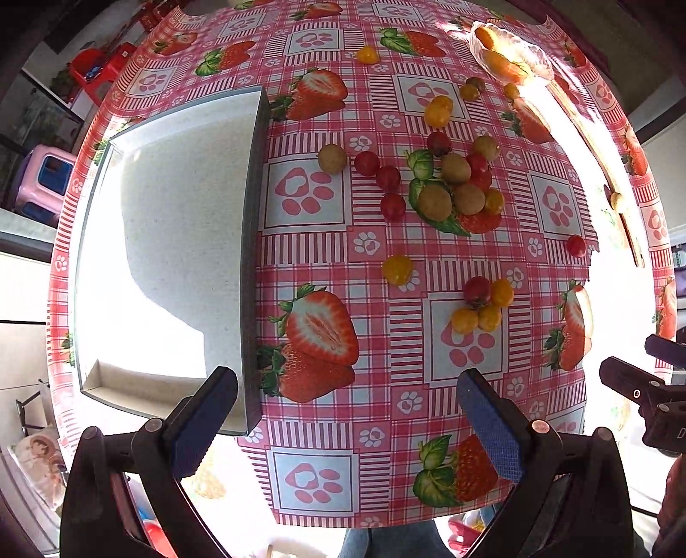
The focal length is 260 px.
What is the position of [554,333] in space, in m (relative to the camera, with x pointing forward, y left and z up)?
(0.189, -0.198, -0.039)

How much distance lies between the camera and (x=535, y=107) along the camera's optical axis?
0.21 meters

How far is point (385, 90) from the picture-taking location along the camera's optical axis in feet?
0.71

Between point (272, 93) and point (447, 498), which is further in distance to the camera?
point (272, 93)

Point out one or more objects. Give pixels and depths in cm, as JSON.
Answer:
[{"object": "white tray", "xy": [172, 241], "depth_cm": 20.2}]

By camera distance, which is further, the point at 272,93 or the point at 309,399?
the point at 272,93

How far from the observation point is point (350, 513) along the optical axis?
17.5 cm

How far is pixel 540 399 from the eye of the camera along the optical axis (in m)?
0.18

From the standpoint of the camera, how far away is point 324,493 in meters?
0.18

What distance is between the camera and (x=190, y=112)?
19.7 centimetres

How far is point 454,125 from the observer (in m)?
0.21

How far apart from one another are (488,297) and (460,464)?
14.6 cm

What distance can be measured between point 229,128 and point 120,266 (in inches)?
7.14

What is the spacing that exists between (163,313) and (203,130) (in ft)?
0.62

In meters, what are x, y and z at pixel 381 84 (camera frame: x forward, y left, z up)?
(0.217, -0.039, 0.220)

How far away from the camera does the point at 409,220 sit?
0.662ft

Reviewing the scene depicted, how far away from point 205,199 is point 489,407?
0.819 ft
